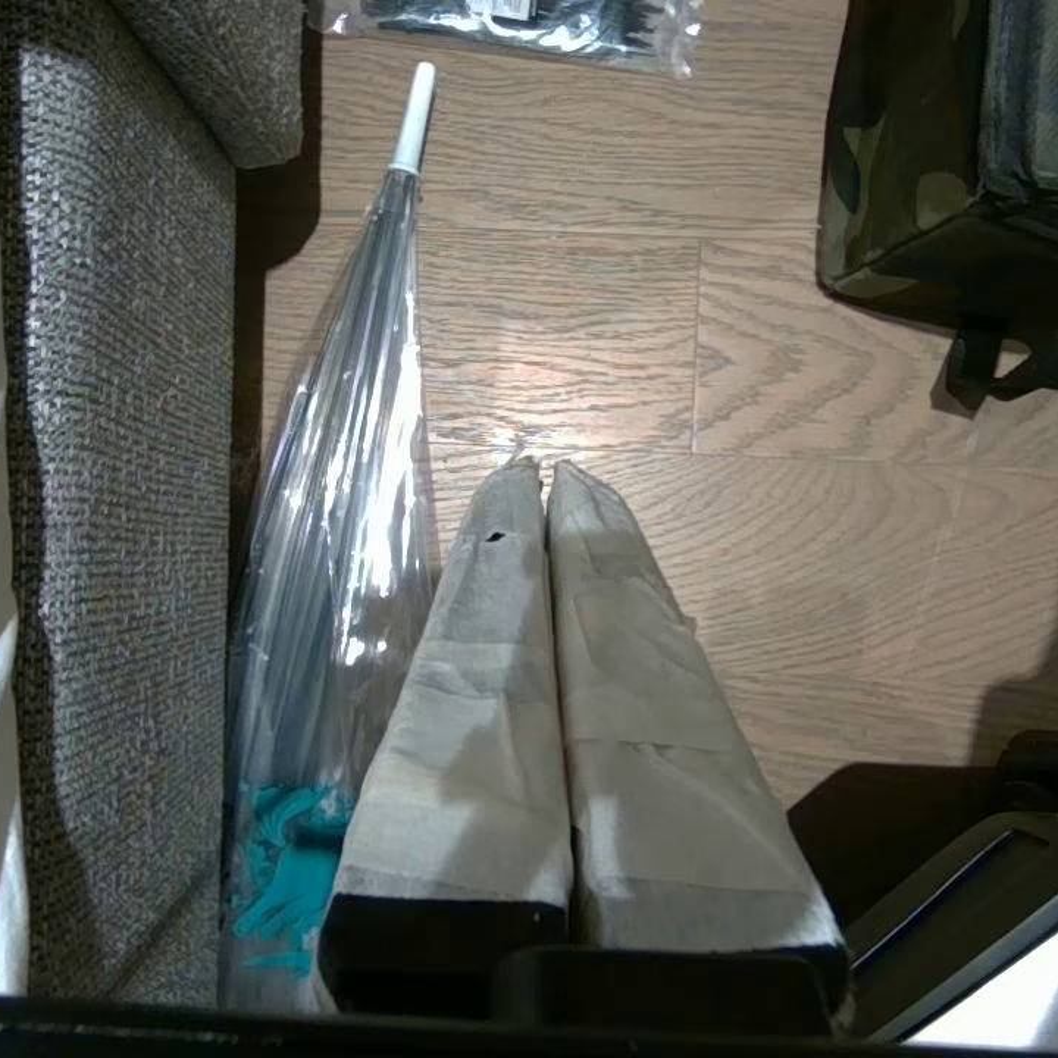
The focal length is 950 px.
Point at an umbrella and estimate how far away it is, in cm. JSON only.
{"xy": [335, 582], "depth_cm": 52.1}
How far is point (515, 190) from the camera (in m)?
0.585
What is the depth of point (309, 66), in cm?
58.8
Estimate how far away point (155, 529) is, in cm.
35.4
